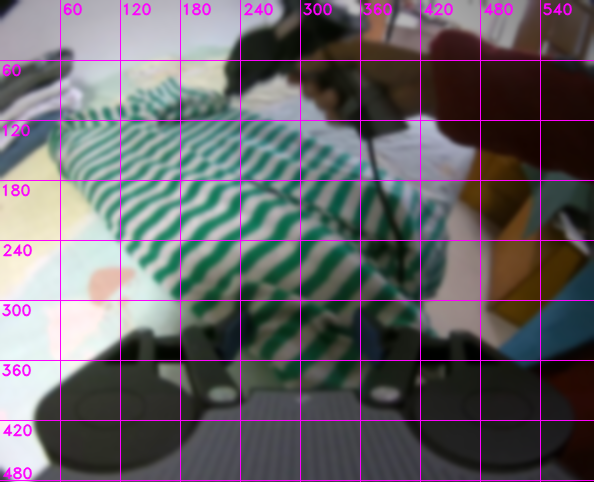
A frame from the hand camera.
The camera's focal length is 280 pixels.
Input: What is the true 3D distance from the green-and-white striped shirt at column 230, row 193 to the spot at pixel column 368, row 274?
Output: ~0.117 m
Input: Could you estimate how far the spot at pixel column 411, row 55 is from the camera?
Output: ~0.177 m
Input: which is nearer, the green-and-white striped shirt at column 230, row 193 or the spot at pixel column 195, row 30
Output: The green-and-white striped shirt at column 230, row 193
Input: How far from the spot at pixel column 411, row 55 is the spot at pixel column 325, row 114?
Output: ~0.101 m
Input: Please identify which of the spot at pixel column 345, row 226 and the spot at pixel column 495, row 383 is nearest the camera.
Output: The spot at pixel column 495, row 383
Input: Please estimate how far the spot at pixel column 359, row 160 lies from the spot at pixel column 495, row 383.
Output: ~0.249 m
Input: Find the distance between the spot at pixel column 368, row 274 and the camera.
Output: ~0.172 m
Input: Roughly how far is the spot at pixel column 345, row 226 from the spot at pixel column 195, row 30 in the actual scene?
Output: ~0.848 m
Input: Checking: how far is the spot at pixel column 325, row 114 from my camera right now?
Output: ~0.246 m
